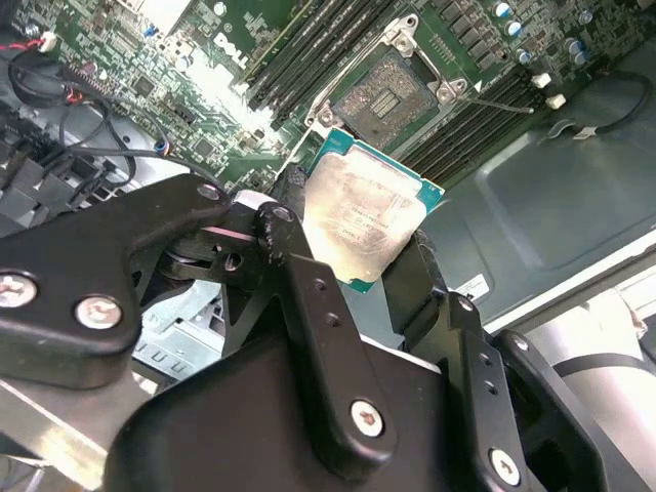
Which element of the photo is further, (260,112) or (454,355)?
(260,112)

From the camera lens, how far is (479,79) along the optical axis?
0.282 meters

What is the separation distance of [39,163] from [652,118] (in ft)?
1.190

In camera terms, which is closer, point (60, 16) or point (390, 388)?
point (390, 388)

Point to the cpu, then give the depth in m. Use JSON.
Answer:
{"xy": [369, 219], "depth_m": 0.143}

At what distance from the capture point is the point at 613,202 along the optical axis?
8.54 inches

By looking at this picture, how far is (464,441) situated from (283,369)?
34mm

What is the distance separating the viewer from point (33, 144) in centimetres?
24.6

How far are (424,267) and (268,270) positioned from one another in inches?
2.37

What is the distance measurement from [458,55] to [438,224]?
0.121 meters

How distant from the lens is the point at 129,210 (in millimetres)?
83

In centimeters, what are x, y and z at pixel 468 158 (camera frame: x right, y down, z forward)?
(11.1, -6.7, 31.4)

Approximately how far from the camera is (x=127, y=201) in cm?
8.5

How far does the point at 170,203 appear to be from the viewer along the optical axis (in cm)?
9.2

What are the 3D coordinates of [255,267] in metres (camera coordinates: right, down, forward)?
(-0.019, 0.006, 0.109)

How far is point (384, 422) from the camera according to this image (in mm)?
63

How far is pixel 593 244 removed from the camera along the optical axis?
8.22 inches
